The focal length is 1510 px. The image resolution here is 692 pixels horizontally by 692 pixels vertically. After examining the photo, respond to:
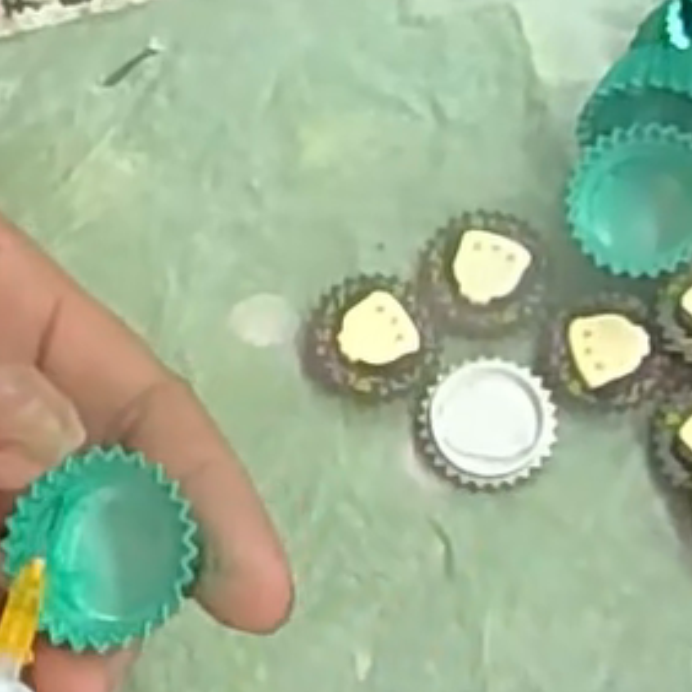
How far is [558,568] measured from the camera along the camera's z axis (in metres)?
0.312

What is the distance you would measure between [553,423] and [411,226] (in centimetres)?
5.6

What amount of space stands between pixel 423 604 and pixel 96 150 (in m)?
0.127

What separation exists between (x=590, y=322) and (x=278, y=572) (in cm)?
10.7

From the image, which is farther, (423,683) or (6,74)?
(6,74)

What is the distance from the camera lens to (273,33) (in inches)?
14.09

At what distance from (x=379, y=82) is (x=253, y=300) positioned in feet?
0.200

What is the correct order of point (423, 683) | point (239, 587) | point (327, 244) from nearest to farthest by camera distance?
point (239, 587) → point (423, 683) → point (327, 244)

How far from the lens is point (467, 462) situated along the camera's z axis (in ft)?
1.040

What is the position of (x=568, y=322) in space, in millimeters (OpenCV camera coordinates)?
(47, -5, 325)

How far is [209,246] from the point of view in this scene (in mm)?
337

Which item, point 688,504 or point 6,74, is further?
point 6,74

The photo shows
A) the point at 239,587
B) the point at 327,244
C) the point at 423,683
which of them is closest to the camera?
the point at 239,587

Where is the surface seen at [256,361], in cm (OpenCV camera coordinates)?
(-1.9, 0.4, 32.9)

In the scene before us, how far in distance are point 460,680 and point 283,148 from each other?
0.417ft

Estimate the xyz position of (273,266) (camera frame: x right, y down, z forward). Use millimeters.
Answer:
(-16, -17, 337)

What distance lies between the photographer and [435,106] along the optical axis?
1.158ft

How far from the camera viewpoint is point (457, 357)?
0.324m

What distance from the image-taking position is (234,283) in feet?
1.102

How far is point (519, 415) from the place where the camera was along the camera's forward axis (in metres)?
0.320

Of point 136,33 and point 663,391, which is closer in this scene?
point 663,391

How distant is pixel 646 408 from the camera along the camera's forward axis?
32.1cm
